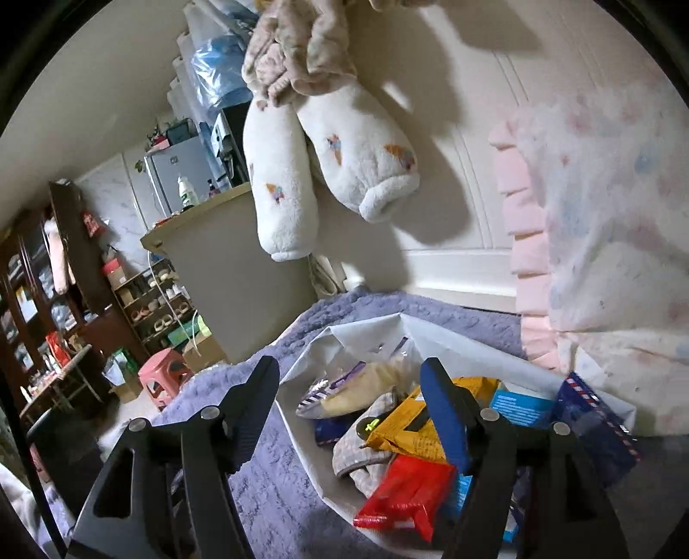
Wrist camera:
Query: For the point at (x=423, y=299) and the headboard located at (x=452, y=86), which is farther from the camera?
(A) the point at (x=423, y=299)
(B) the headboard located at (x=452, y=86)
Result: A
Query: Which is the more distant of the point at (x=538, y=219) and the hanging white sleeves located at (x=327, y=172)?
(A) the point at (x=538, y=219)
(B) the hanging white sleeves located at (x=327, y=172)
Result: B
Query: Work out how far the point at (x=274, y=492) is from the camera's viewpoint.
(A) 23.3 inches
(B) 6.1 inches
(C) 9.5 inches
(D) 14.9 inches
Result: C
